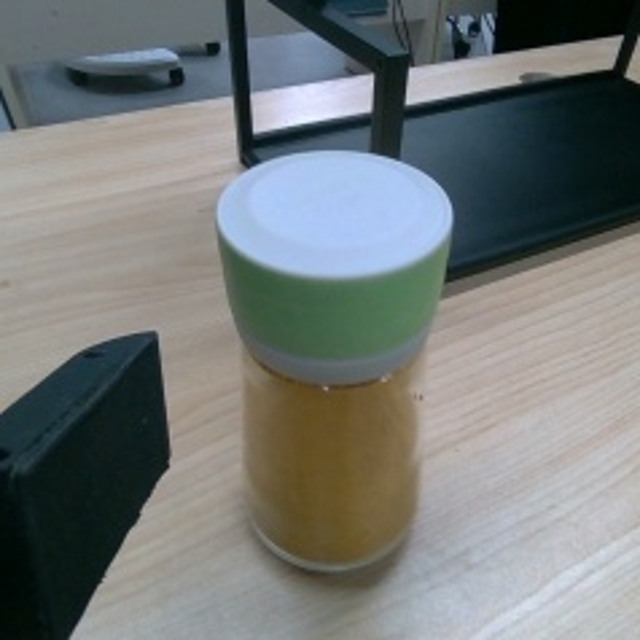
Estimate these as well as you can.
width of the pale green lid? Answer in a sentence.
It's about 5.7 cm across.
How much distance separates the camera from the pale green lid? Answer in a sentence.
It's 15.4 cm away.
